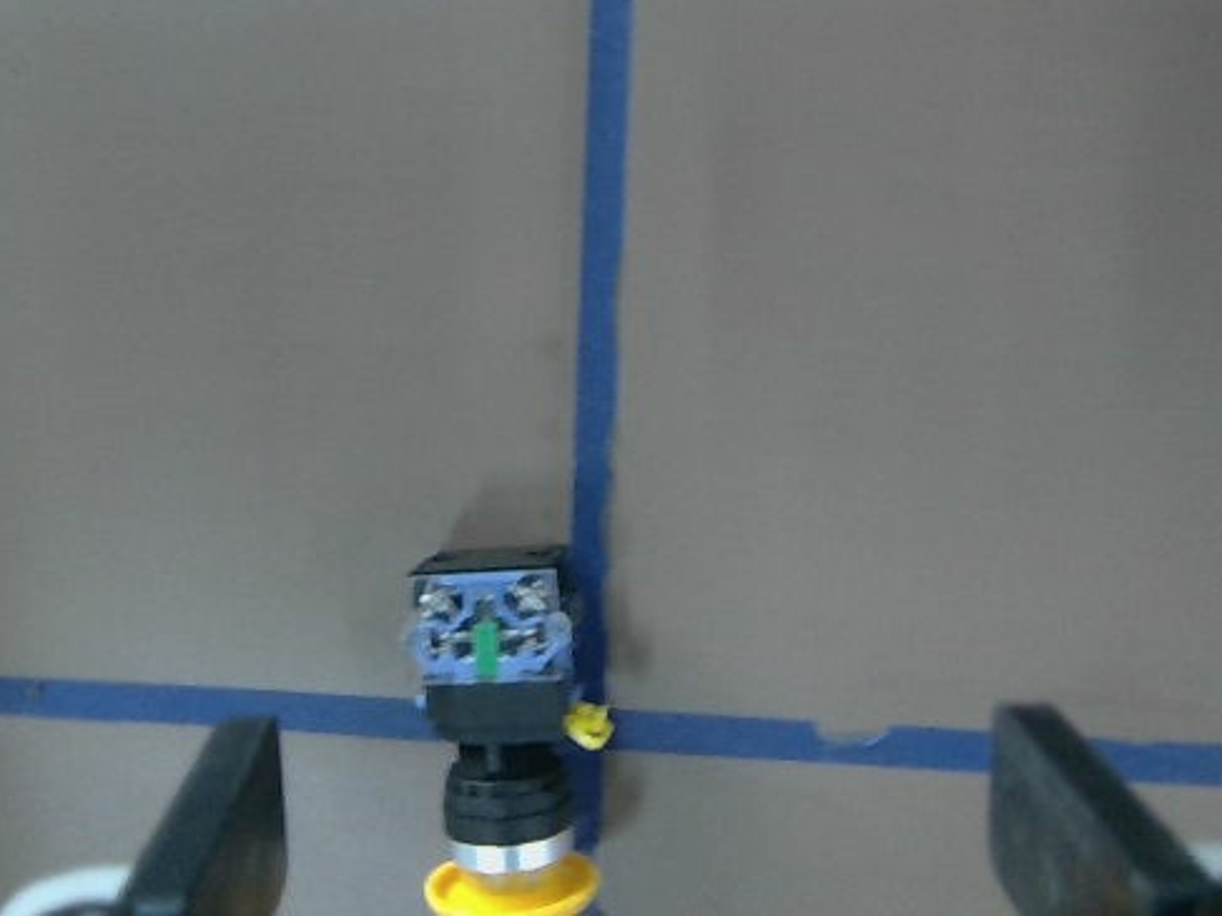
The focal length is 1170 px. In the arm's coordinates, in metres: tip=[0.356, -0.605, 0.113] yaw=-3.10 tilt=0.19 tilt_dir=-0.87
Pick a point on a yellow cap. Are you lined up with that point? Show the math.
Yellow cap: pixel (568, 879)
Spot straight below the gripper: (654, 585)
Offset right in the picture ~ -0.020 m
Offset up in the picture ~ -0.061 m
Picture right, in the arm's axes = (cos(yaw), sin(yaw)) = (cos(-3.10), sin(-3.10)) = (-0.999, -0.042)
Picture up, in the arm's axes = (-sin(yaw), cos(yaw)) = (0.042, -0.999)
Move = offset right * picture right + offset up * picture up = -0.020 * (-0.999, -0.042) + (-0.061) * (0.042, -0.999) = (0.017, 0.062) m
New position = tip + move = (0.356, -0.605) + (0.017, 0.062) = (0.373, -0.543) m
Distance to move = sqrt(0.017**2 + 0.062**2) = 0.064 m
Lined up (within 0.02 m)? 0.064 >= 0.02, so no
